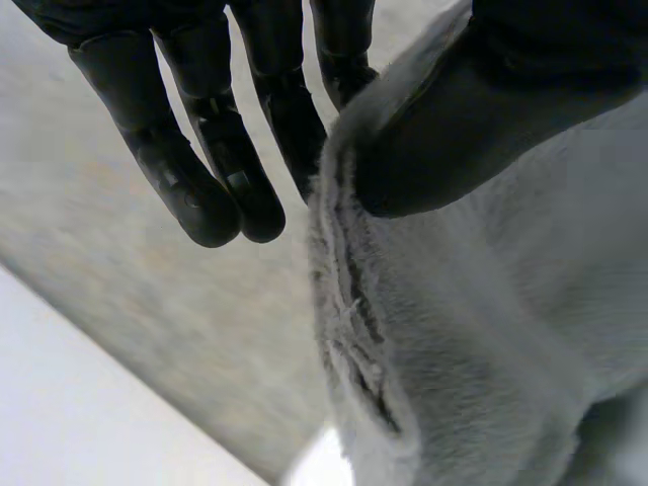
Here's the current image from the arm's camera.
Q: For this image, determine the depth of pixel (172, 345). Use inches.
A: Its depth is about 26.8 inches.
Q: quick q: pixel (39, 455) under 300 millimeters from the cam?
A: no
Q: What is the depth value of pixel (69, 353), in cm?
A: The depth is 63.1 centimeters.
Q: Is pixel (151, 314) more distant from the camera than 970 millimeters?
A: no
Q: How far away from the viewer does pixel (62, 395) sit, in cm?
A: It's roughly 58.3 centimeters from the lens.
